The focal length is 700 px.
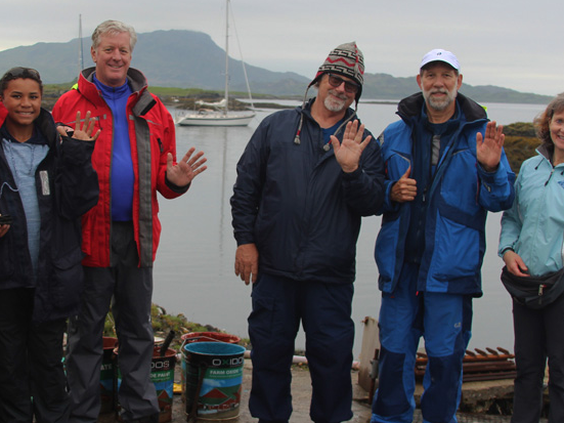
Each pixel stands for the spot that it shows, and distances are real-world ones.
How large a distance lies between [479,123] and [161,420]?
96.1 inches

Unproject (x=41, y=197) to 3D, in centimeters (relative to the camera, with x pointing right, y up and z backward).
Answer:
(-119, 7, -338)

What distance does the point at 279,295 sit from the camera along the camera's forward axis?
3745mm

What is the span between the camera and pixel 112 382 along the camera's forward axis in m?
4.08

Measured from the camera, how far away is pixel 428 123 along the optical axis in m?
3.89

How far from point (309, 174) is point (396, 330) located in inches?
38.6

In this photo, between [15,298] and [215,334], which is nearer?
[15,298]

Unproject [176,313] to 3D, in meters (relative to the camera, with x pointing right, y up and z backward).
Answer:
(-1.24, -1.21, -8.13)

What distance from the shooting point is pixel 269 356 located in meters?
3.78

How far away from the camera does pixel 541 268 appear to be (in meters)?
3.74

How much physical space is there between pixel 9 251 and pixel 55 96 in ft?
173

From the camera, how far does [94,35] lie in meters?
3.72

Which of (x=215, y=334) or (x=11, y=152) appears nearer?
(x=11, y=152)

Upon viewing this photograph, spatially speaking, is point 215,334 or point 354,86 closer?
point 354,86

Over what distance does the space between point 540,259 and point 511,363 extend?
1.67 metres

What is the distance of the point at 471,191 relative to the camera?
3.73 m

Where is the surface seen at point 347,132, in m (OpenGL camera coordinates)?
(0.33, 0.40, -3.57)

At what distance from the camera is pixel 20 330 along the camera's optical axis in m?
3.43

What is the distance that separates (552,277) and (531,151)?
21.7 metres

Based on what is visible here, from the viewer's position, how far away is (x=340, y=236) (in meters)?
3.72

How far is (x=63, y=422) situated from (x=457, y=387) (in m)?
2.08
